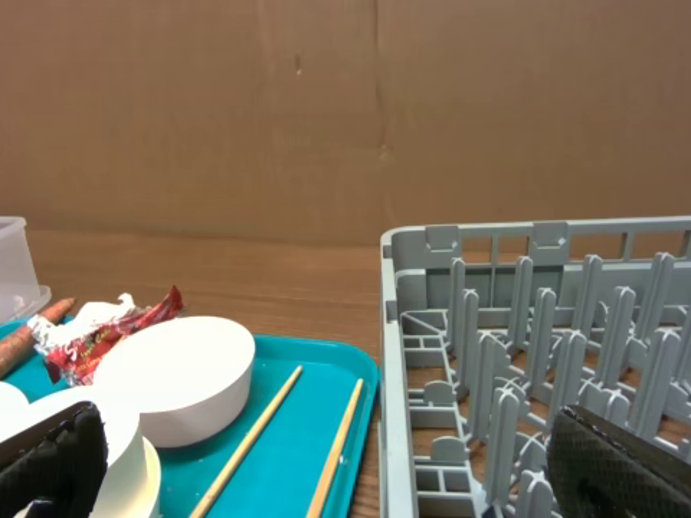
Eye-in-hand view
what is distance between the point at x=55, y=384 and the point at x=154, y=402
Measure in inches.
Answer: 5.9 inches
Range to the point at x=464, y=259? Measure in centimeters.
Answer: 44.0 centimeters
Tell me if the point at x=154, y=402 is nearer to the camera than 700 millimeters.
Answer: yes
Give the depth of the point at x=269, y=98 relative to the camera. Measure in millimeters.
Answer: 600 millimeters
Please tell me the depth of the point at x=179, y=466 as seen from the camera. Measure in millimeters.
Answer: 318 millimeters
